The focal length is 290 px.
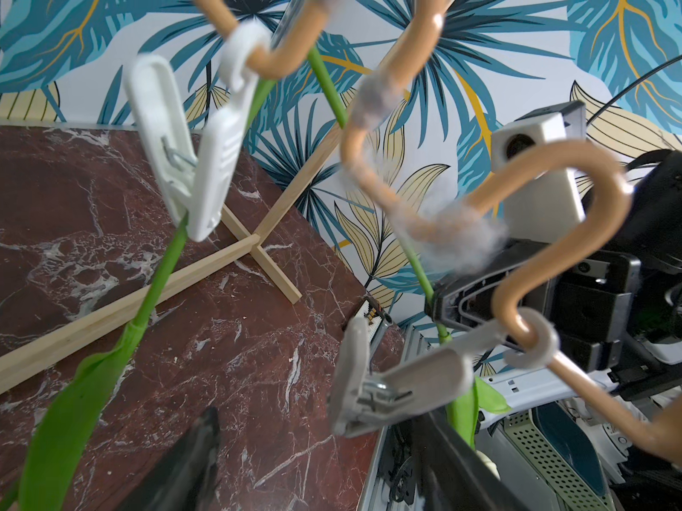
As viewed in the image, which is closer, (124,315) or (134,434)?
(134,434)

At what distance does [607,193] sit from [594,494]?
42.77 inches

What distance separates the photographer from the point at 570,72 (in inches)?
21.99

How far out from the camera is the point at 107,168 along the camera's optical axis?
0.44 metres

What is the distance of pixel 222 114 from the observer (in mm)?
69

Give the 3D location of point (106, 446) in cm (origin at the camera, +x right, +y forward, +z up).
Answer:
(-22.9, 26.0, -17.4)

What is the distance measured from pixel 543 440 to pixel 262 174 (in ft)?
3.24

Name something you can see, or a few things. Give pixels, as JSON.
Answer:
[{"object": "white clip", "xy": [397, 388]}]

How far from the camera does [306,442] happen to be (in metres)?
0.41

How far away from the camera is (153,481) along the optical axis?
60mm

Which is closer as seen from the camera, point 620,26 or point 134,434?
point 134,434

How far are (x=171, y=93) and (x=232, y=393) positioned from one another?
37.9cm

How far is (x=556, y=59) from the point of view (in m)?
0.56

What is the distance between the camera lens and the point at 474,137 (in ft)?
2.10

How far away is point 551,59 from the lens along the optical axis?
0.56m

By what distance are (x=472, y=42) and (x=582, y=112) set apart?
0.53 metres

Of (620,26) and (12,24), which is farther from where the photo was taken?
(620,26)

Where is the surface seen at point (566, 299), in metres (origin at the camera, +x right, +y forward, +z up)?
(0.138, 0.190, -0.026)
